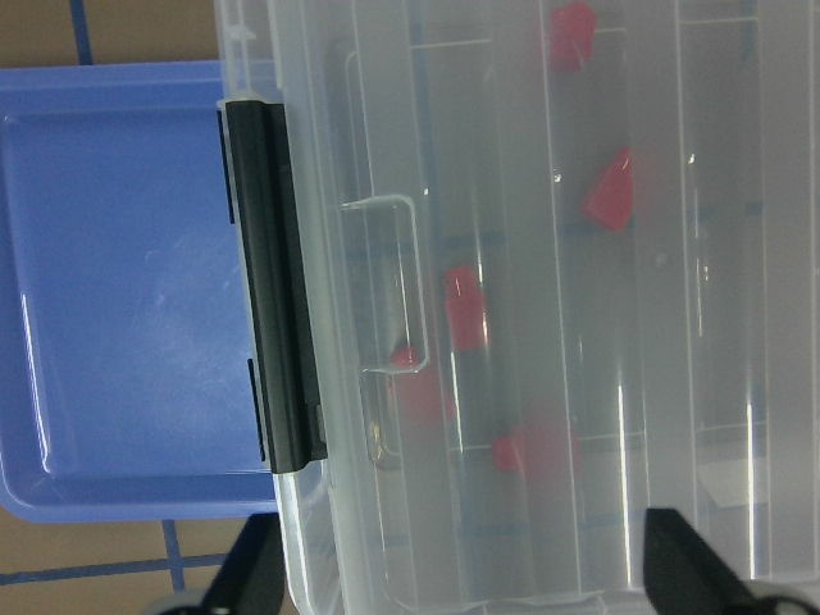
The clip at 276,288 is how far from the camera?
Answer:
about 27.2 cm
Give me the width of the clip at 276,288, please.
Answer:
about 2.6 cm
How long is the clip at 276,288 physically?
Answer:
about 17.2 cm
